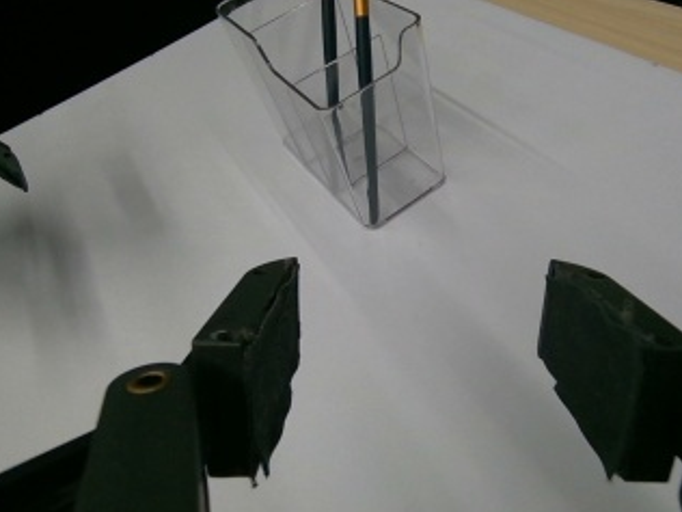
The depth of the surface at (242,355) is 7cm.
Relative to the camera, the surface at (588,31) sits at a depth of 38cm.
The surface at (242,355) and the surface at (588,31) are 43cm apart.
From the viewpoint of this photo, the surface at (320,329) is 25cm away.
Between the surface at (67,472) and the surface at (506,253), the lens is nearest to the surface at (67,472).
